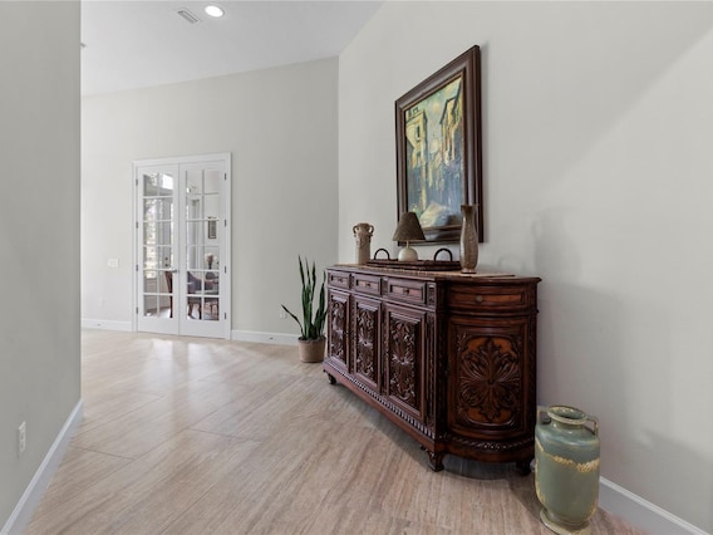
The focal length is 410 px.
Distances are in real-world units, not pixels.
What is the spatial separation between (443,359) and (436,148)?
164 cm

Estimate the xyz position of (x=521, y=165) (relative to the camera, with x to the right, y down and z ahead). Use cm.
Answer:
(94, -58, 232)

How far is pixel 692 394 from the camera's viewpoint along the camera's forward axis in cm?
155

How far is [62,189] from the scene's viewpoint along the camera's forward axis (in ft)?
7.80

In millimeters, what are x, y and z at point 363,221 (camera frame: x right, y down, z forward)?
(74, -479, 4277)

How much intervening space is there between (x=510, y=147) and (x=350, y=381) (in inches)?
76.4

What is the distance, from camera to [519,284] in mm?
2020

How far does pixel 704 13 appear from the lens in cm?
150

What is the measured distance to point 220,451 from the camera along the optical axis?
235cm

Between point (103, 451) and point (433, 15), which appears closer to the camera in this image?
point (103, 451)

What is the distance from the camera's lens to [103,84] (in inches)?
221

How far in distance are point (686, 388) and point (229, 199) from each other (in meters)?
4.96

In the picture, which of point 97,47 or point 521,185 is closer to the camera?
point 521,185

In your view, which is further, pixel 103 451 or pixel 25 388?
pixel 103 451

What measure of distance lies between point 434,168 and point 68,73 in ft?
8.00

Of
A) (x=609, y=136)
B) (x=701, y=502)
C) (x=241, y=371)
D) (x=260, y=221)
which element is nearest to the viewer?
(x=701, y=502)

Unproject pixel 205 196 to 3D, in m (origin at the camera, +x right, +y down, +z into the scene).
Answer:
(-2.03, -0.95, 5.51)

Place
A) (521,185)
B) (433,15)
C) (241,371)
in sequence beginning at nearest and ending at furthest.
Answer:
1. (521,185)
2. (433,15)
3. (241,371)

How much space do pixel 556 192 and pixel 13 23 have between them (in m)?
2.55

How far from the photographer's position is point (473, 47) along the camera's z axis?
8.47 ft

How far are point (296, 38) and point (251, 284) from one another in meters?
2.91

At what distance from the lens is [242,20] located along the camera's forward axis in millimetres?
4102

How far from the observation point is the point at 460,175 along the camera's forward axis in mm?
2761
